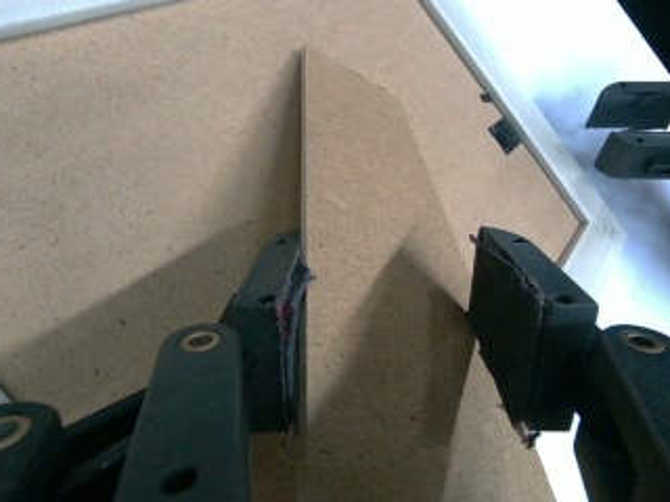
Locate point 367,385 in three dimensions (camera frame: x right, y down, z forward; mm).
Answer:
(6, 23, 78)

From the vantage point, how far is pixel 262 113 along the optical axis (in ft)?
0.457

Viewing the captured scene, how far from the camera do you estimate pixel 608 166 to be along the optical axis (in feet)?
0.685

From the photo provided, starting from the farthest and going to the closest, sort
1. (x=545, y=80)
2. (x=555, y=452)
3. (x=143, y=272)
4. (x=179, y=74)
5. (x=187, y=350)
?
(x=545, y=80)
(x=555, y=452)
(x=179, y=74)
(x=143, y=272)
(x=187, y=350)

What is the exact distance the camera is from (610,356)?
0.202 feet

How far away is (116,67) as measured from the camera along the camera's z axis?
12.4 centimetres

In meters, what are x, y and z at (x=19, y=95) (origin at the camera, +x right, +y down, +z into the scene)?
(-0.074, -0.037, 0.109)

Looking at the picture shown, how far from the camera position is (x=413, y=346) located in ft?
0.287

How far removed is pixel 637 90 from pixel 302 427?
229mm

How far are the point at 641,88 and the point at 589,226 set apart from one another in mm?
72

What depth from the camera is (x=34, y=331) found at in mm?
87

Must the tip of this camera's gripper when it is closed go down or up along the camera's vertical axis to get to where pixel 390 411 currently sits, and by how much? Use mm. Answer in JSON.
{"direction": "down", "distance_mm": 20}

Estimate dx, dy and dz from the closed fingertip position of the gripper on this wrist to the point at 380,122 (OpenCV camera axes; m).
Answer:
(0.001, -0.050, 0.035)

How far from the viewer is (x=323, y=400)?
0.073 meters

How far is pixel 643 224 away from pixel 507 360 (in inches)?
10.09

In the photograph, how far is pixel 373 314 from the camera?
8.7 centimetres

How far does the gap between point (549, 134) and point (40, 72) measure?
0.209 meters

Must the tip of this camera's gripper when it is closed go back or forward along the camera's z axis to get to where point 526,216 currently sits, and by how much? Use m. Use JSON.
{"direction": "forward", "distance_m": 0.079}

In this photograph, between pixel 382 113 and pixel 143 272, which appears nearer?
pixel 143 272

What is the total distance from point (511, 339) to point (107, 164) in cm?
10.2

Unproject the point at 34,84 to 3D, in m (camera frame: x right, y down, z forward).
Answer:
(-0.072, -0.040, 0.112)

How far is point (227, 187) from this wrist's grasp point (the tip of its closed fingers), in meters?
0.049

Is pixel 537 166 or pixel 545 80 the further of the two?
pixel 545 80

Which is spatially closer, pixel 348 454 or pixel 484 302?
pixel 348 454

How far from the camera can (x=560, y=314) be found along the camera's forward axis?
6.8 cm

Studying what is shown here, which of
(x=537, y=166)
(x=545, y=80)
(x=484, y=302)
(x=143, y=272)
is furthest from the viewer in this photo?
(x=545, y=80)

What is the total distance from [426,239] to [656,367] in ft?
0.194
